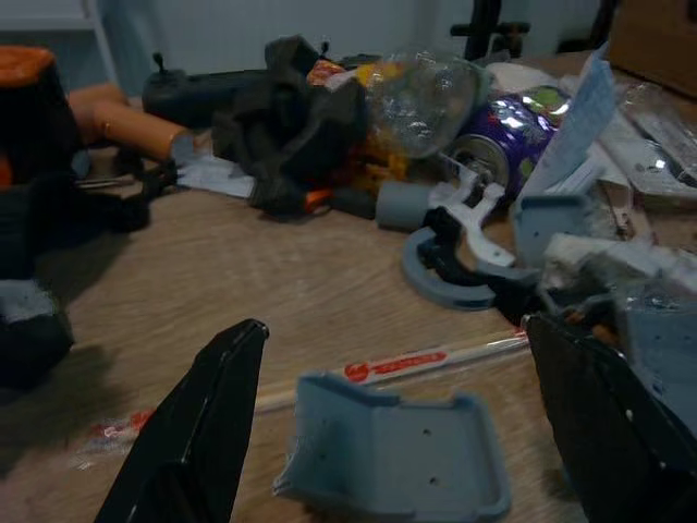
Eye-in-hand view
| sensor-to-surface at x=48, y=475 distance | 168 mm |
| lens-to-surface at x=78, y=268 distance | 262 mm |
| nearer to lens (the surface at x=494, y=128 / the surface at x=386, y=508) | the surface at x=386, y=508 |
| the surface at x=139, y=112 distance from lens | 366 mm |
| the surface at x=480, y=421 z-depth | 185 mm |
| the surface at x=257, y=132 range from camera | 303 mm |
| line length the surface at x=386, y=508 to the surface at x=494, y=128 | 248 mm |
